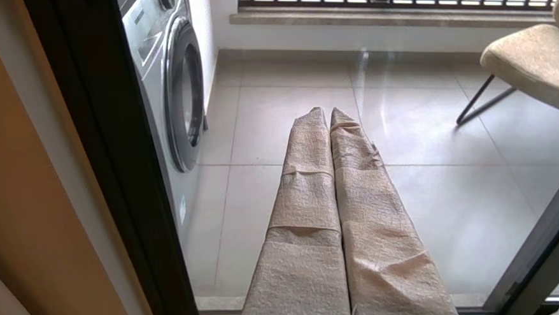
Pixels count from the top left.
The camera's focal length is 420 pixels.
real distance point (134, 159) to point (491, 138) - 167 cm
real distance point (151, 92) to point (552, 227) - 100 cm
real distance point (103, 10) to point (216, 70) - 162 cm
